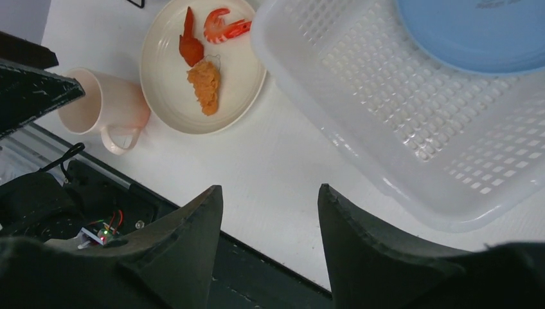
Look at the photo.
what is distance of the white basket at x=398, y=96 to the camera
Answer:
Somewhere near 31.7 centimetres.
Along the viewing direction, how far away is the spot at pixel x=191, y=167?
Answer:
About 41.1 centimetres.
Where along the depth axis is the spot at pixel x=520, y=279, counting from the camera?
Answer:
Somewhere near 3.3 centimetres.
Range to the spot at pixel x=54, y=15?
Answer:
Its depth is about 49.4 centimetres.
